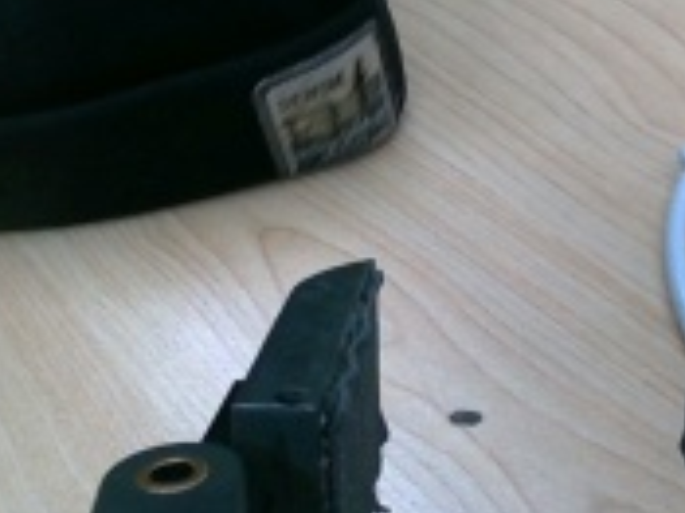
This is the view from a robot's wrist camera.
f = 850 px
**Question:** what depth is the spot at (29, 205) at
I need it in cm.
**Answer:** 20.4 cm

**Question:** Depth estimate for the spot at (123, 197), please. I need it in cm.
**Answer:** 20.5 cm

**Question:** Out of the spot at (330, 471) and the spot at (45, 420), which is closer in?
**Answer:** the spot at (330, 471)

**Question:** Which is nearest the camera out of the spot at (56, 354) and the spot at (416, 452)?
**Answer:** the spot at (416, 452)

**Question:** what is distance of the spot at (549, 264) to the camera
I need it in cm.
**Answer:** 18.7 cm

